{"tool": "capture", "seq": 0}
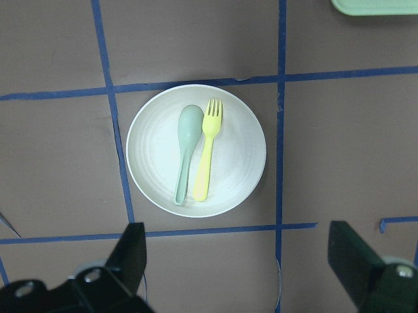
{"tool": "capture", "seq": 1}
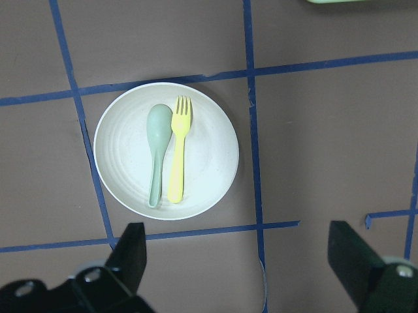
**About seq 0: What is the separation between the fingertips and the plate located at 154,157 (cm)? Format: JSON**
{"estimate_cm": 32.3}

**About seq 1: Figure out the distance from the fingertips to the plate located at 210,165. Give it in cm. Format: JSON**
{"estimate_cm": 29.1}

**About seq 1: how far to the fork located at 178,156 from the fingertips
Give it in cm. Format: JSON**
{"estimate_cm": 28.4}

